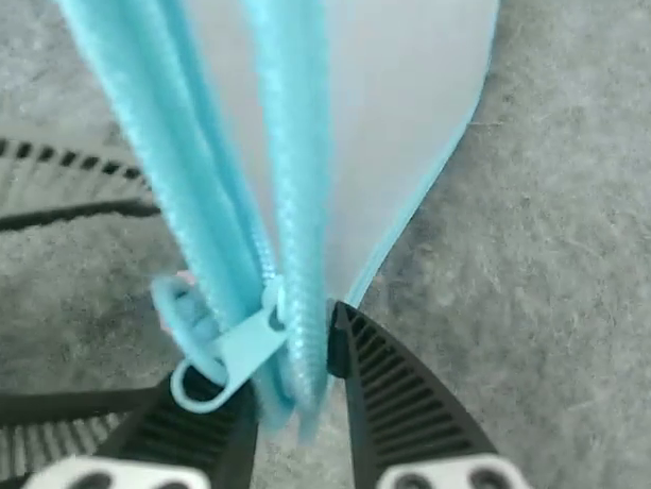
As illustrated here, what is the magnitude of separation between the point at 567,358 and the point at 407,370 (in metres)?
0.18

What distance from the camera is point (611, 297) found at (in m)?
0.25

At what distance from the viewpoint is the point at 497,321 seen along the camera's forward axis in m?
0.24

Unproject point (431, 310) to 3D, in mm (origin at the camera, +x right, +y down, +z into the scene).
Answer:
(53, 33, 236)

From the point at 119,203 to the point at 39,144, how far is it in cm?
2.1

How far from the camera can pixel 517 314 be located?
0.24 metres

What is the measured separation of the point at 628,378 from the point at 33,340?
29.0 cm

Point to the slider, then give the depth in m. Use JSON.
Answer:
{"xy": [243, 347], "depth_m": 0.100}

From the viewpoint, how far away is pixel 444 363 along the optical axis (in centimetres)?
23.6

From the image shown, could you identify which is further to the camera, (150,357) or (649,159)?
(649,159)

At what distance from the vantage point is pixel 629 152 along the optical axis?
255 mm

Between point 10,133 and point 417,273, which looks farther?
point 417,273

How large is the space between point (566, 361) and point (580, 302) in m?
0.03

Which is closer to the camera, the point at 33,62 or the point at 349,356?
the point at 349,356

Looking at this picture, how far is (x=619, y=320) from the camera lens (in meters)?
0.25

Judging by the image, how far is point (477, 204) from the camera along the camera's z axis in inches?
9.59

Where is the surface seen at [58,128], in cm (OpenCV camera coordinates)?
(-12.0, -5.2, 22.0)

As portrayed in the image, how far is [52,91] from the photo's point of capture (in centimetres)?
22.0
